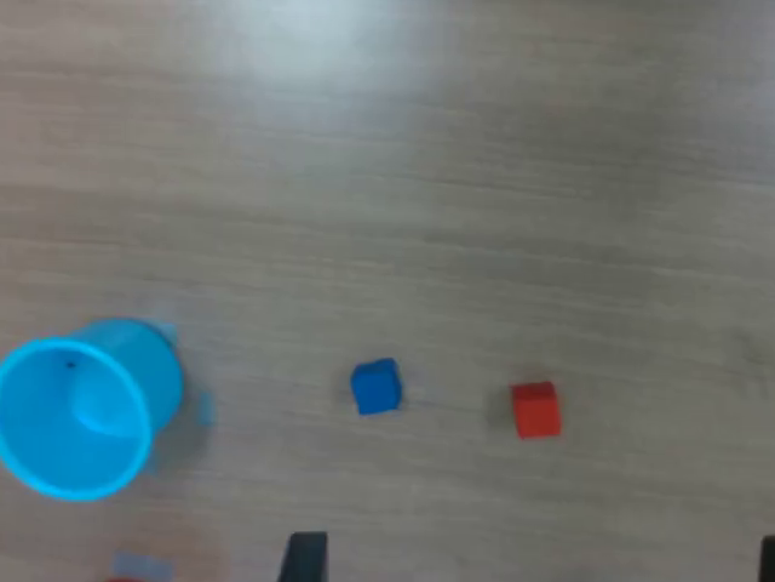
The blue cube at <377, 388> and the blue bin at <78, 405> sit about twenty-one centimetres from each other.
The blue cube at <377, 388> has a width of three centimetres.
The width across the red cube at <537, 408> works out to three centimetres.
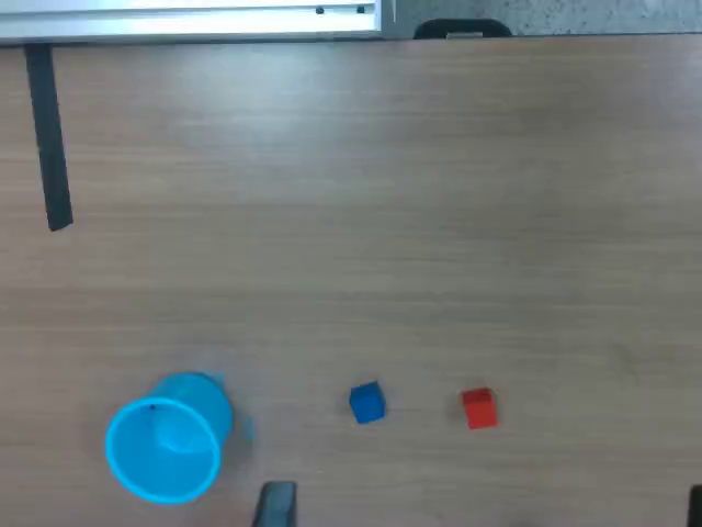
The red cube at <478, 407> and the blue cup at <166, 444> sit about thirty centimetres from each other.
